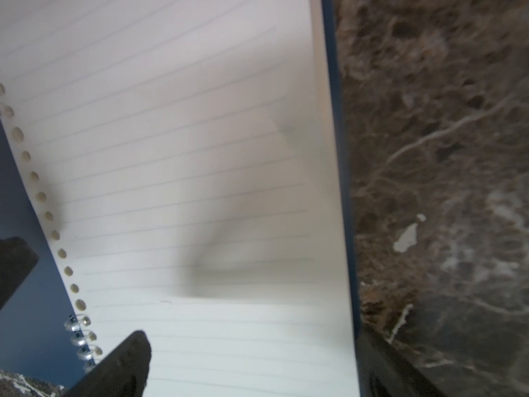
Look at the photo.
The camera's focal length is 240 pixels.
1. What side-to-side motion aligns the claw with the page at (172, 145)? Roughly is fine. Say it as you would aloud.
Three centimetres left
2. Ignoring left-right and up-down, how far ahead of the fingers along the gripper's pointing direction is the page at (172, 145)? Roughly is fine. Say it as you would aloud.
Three centimetres
